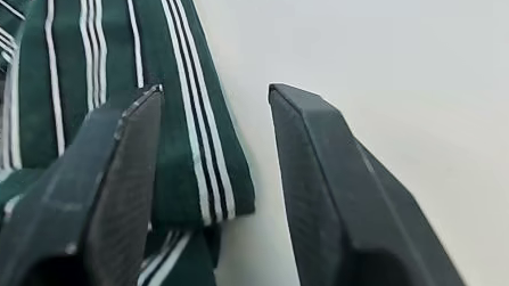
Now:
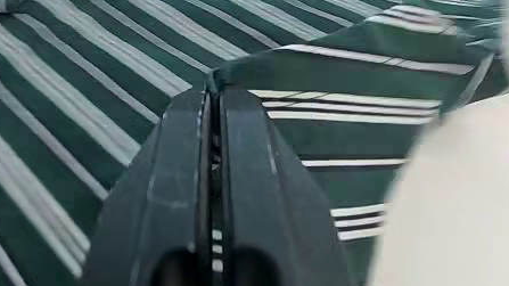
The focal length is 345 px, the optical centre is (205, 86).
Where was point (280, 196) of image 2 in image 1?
on the gripper
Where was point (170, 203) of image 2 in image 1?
on the gripper
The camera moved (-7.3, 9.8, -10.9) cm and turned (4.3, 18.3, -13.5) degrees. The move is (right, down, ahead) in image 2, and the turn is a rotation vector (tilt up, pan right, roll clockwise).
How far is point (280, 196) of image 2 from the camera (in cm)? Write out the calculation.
In image 1: it moves with the camera, so can't triangulate
Estimated depth ≈ 6.1 cm
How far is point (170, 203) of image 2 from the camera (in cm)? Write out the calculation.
In image 1: it moves with the camera, so can't triangulate
Estimated depth ≈ 6.0 cm
